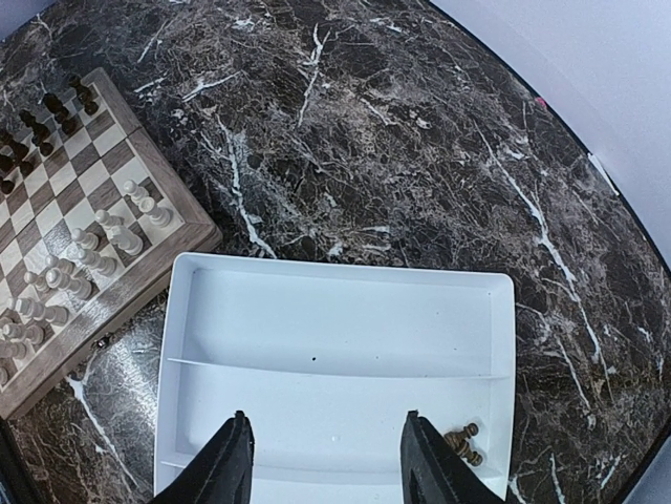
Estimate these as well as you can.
depth to the white divided tray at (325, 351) (millimetres): 274
in-plane offset from the gripper axis to the board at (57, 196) (millimetres): 265 left, 15 up
the dark pawn at (19, 149) side relative to gripper (left/right): left
the board ahead of fingertips along the approach axis (millimetres): 215
end effector approach offset of the dark pawn at (19, 149) (millimetres): 243
